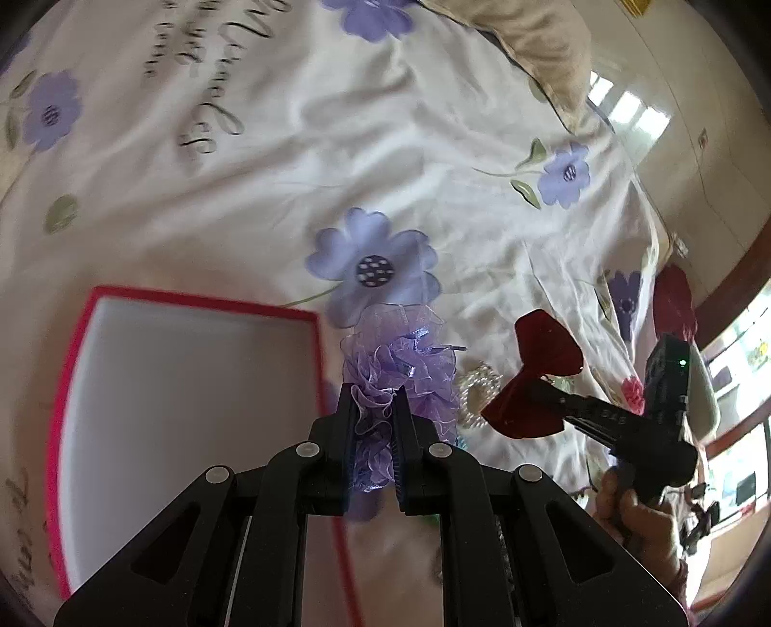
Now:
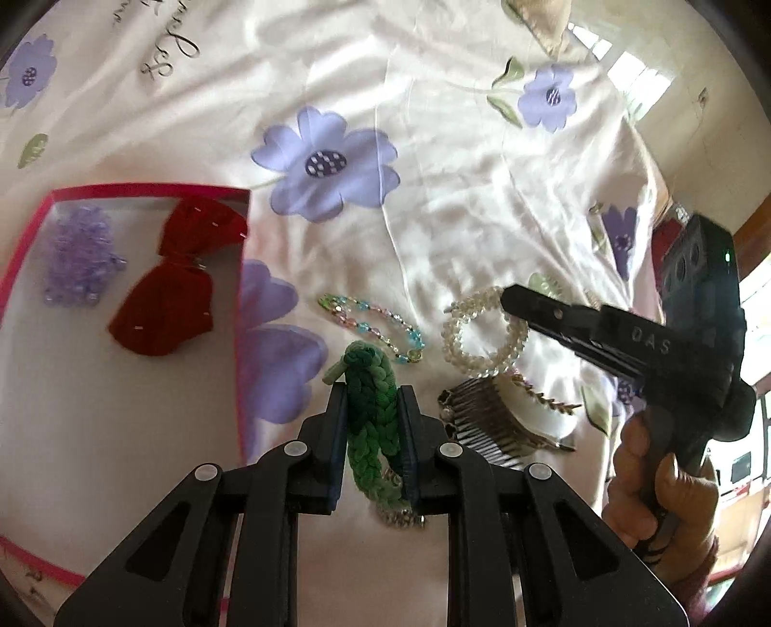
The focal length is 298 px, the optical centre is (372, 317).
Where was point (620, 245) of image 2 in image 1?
[625, 308]
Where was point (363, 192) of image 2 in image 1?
[410, 302]
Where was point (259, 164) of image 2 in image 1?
[314, 273]
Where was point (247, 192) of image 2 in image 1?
[314, 315]
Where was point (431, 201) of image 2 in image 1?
[467, 307]
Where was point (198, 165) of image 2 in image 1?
[256, 273]
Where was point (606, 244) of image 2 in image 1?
[612, 311]
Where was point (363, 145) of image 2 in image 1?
[407, 250]
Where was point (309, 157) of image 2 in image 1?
[359, 263]
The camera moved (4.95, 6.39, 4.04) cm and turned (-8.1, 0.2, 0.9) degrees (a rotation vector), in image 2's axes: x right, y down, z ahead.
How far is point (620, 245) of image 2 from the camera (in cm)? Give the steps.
Match in image 1: (625, 308)
Lens distortion: too large to triangulate
Depth by eye ≈ 52.3 cm
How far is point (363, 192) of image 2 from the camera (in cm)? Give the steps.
Match in image 1: (410, 302)
Lens distortion: too large to triangulate
Depth by eye ≈ 28.5 cm
